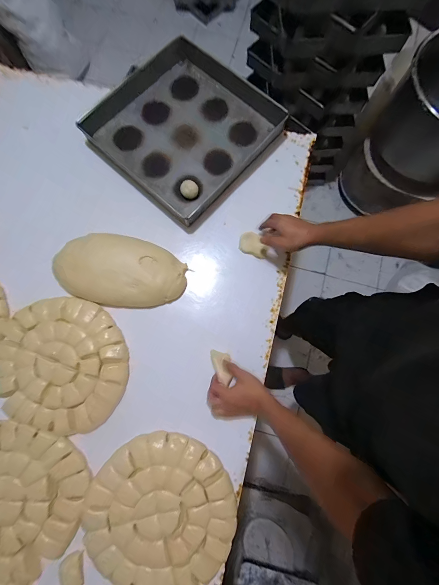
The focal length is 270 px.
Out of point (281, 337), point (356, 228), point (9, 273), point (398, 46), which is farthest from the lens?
point (281, 337)

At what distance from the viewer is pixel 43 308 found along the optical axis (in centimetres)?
65.2

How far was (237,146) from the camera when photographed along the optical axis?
2.509ft

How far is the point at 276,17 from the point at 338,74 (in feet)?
0.957

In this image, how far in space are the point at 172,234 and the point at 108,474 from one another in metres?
0.591

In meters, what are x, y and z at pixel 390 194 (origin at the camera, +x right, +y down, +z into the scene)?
(0.831, -0.477, 1.292)

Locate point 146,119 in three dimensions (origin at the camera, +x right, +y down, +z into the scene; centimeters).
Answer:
(-21.8, -51.5, 79.1)

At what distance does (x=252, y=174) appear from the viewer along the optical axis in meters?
0.762

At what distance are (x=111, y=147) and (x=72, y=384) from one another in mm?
632

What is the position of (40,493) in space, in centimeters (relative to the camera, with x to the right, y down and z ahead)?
(-38.5, 43.3, 57.2)

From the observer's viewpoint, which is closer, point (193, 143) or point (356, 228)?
point (356, 228)

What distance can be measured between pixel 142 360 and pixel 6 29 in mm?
2029

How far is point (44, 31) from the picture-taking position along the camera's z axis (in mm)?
1570

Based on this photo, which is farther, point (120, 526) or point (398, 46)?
point (398, 46)

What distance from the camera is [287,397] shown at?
4.416ft

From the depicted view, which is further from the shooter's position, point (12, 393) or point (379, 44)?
point (379, 44)

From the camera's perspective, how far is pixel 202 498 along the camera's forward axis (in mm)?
572

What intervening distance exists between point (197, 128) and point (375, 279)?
119.8cm

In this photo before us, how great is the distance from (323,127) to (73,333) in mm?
1388

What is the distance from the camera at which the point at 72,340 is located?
0.636m

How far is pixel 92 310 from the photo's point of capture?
65.7cm

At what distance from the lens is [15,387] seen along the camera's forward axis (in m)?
0.618

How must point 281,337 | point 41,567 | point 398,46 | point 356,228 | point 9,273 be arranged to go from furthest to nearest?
point 281,337 → point 398,46 → point 9,273 → point 41,567 → point 356,228
